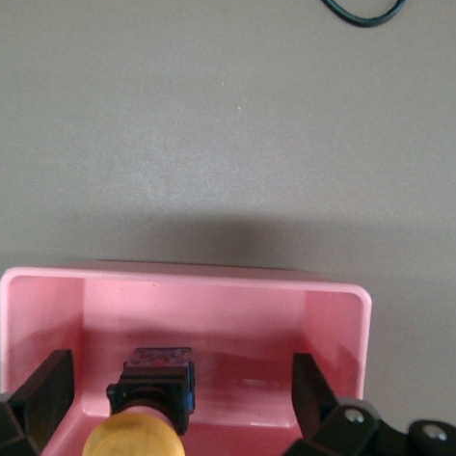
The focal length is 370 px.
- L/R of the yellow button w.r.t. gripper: left
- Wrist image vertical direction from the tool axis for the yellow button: down
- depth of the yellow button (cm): 14
